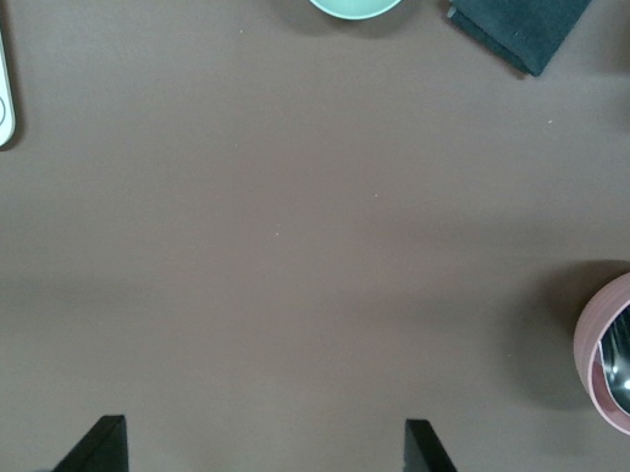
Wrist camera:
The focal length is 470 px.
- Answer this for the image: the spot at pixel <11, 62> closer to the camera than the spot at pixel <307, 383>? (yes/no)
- yes
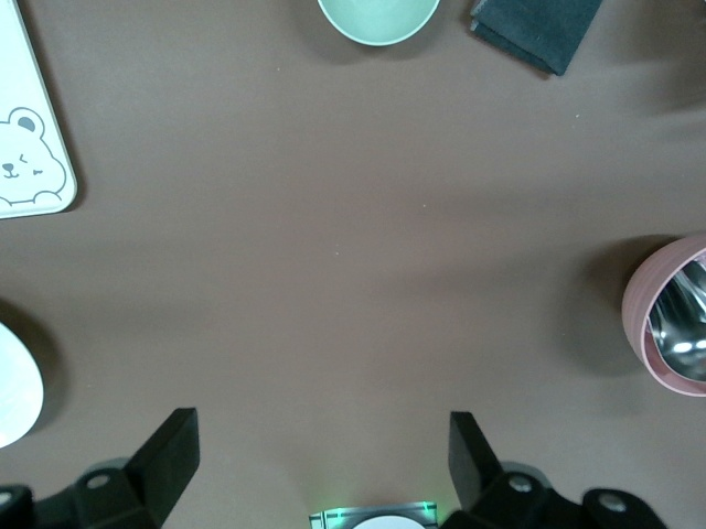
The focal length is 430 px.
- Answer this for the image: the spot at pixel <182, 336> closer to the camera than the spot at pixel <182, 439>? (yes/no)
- no
